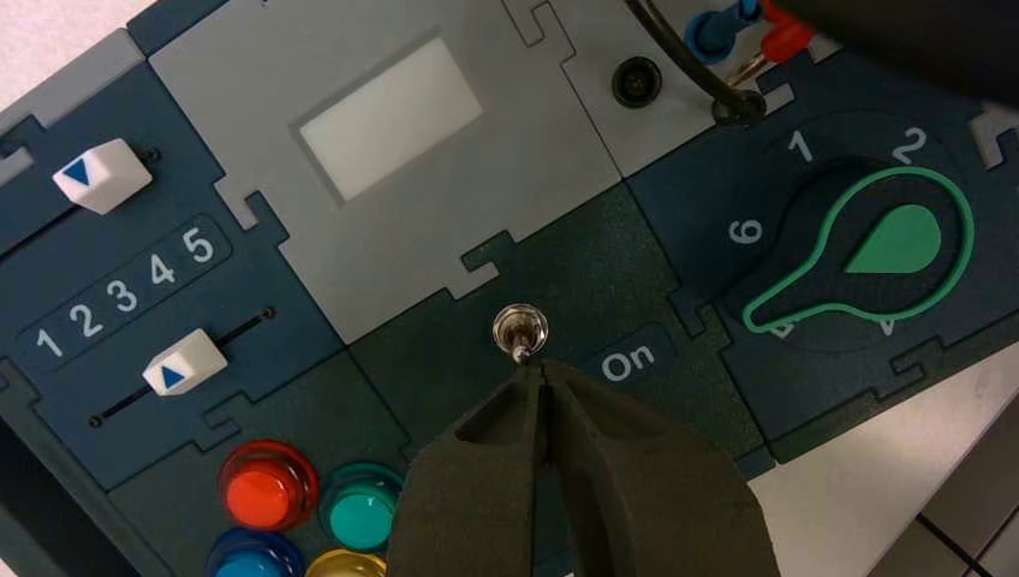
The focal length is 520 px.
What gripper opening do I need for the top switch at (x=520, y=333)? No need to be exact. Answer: 2 centimetres
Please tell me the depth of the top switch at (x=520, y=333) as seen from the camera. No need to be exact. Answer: 16 centimetres
